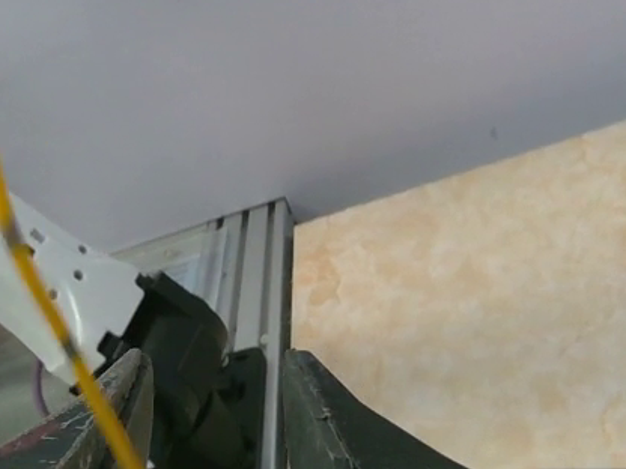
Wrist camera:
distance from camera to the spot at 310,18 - 575 millimeters.
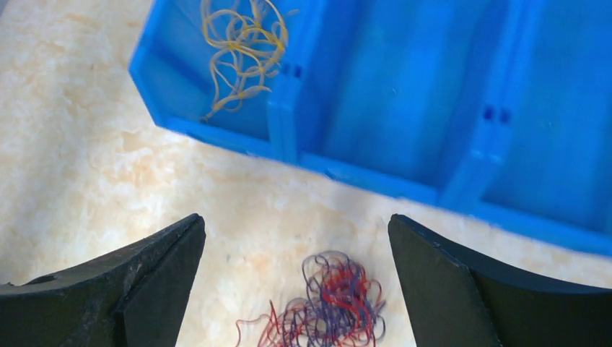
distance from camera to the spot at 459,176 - 227 millimeters.
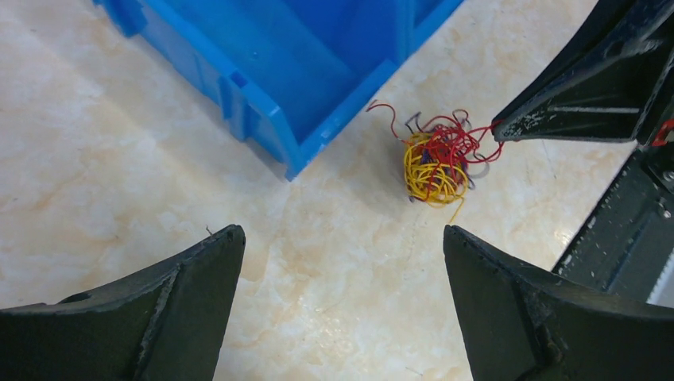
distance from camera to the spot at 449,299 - 351 millimeters.
